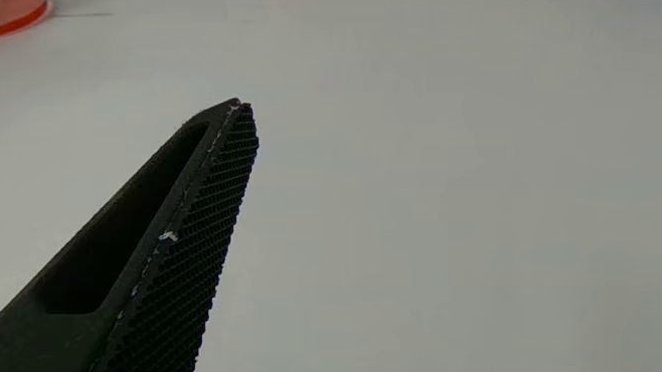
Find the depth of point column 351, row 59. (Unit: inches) 16.2 inches
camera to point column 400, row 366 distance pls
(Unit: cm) 24.6 centimetres
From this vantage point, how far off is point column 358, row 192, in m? 0.321 metres
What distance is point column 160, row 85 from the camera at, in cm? 41.9 centimetres
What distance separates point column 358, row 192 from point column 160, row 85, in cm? 16.4 centimetres
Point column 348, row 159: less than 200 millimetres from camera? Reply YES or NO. NO
